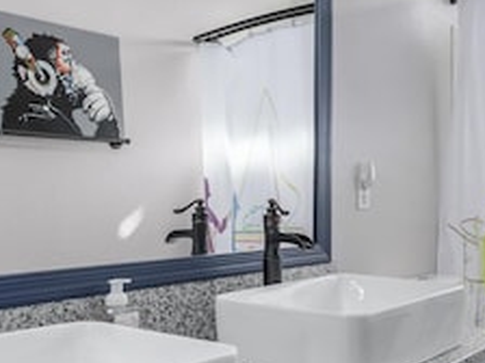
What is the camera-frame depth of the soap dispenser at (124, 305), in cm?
127.2
